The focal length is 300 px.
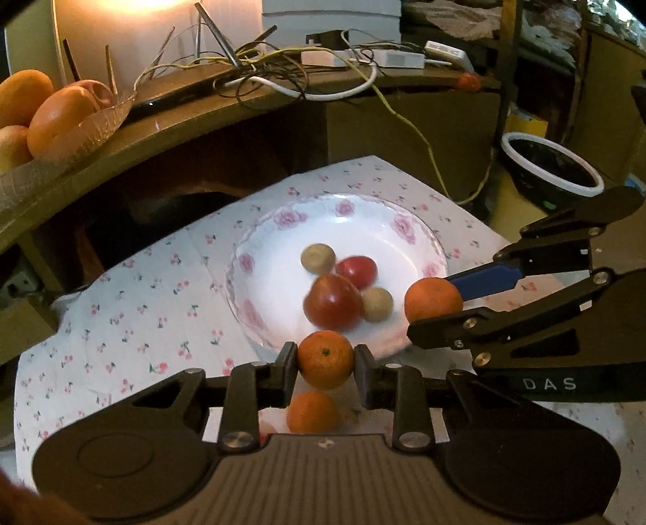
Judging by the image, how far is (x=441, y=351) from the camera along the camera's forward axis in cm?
21.6

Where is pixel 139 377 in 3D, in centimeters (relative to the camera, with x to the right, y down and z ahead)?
(-15.7, 8.2, 20.9)

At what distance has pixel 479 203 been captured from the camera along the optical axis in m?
0.730

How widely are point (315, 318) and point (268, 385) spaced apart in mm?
110

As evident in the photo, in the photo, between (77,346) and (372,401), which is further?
(77,346)

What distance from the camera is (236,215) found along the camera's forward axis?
334 millimetres

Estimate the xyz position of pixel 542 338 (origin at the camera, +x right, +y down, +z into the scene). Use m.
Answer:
(0.074, 0.020, 0.082)

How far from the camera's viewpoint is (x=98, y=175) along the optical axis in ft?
0.706

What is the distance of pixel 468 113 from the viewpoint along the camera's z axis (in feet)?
1.505

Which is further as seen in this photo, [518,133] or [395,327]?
[518,133]

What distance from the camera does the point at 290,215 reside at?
11.42 inches

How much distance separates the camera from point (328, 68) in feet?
1.393

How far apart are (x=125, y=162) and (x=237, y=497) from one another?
0.984ft

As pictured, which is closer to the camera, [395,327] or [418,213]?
[395,327]

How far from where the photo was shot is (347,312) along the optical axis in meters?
0.209

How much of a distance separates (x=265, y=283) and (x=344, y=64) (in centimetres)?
42.7

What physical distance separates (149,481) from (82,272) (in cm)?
37.7
